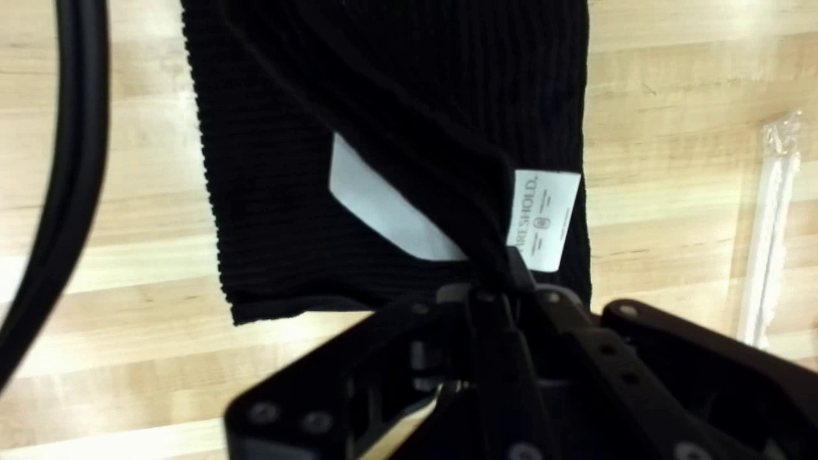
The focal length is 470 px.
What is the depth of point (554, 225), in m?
0.172
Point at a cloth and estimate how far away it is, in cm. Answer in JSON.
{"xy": [275, 211], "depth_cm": 24.3}
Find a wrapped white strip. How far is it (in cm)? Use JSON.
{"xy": [770, 237], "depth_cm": 30.8}
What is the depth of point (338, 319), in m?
0.303
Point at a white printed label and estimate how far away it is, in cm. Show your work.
Location: (544, 216)
Edges: (511, 216), (569, 223)
Apparent size = sqrt((569 - 511)^2 + (223 - 216)^2) = 58 px
True size: about 2.1 cm
Depth = focal length * true size / apparent size = 470 * 2.1 / 58 = 17.0 cm
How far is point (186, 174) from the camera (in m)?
0.260
